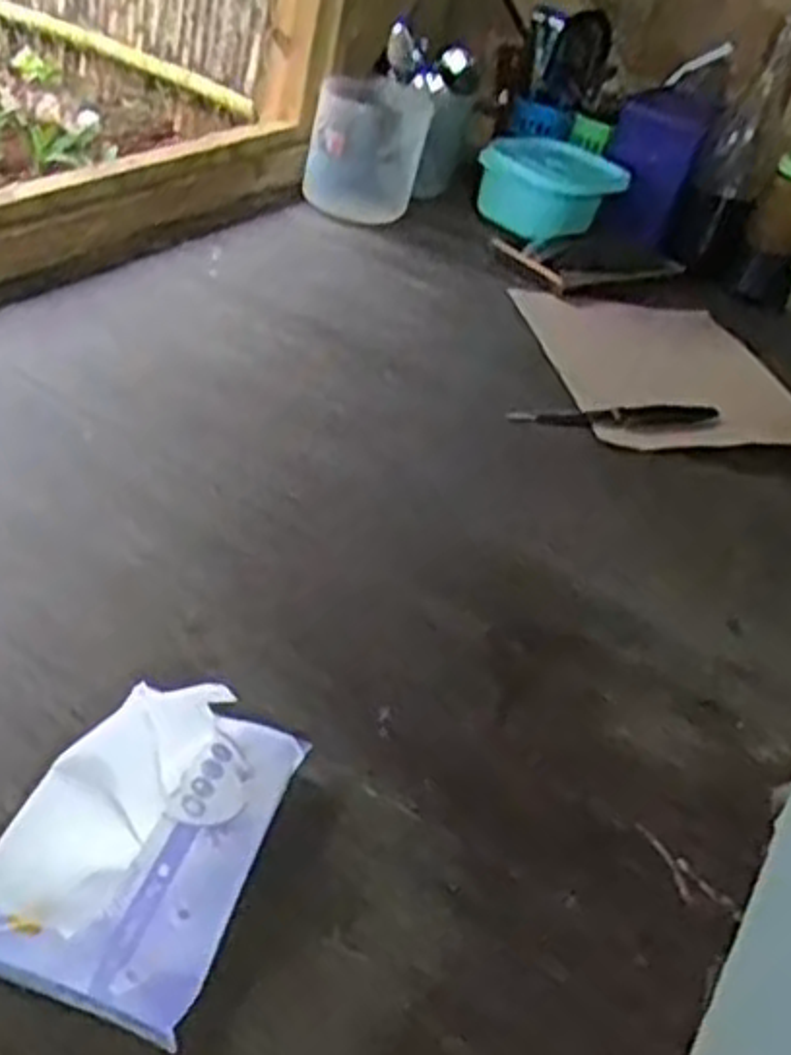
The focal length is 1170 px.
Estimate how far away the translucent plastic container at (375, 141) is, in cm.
141.6
